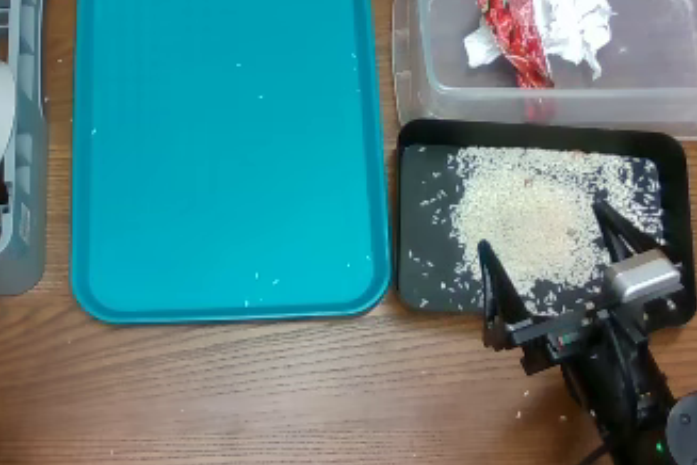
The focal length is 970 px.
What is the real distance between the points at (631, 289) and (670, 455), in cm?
18.1
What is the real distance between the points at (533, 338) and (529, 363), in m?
0.032
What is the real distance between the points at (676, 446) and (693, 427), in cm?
1.6
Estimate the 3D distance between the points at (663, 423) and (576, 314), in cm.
10.5
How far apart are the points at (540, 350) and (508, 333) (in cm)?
2.5
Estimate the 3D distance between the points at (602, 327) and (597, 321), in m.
0.005
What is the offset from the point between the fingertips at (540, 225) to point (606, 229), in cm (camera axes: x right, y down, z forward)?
5.2, 0.4, 0.4
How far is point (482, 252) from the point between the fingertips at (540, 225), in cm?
5.3
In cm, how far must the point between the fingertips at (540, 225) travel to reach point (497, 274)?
6.2
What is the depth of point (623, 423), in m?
0.672
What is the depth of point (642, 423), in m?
0.631
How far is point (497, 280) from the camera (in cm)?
70.6
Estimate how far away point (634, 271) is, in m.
0.743
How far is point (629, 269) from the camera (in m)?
0.743
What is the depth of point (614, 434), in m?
0.667
